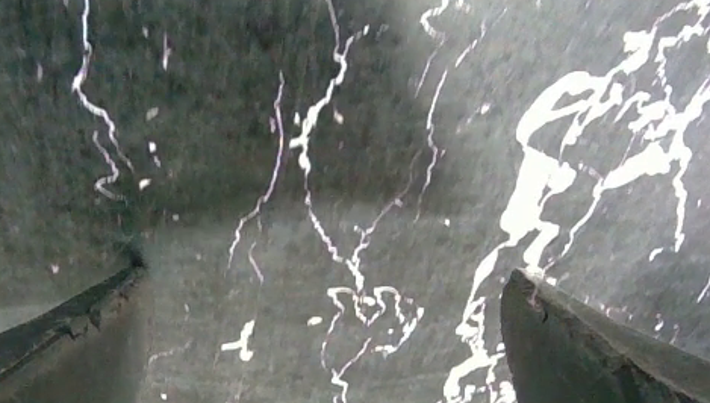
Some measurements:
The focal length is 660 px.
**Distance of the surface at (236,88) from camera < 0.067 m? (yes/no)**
No.

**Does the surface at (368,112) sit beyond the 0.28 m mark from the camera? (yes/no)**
No.

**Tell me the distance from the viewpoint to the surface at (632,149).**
0.167 m.

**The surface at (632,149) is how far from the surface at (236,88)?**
0.103 m.

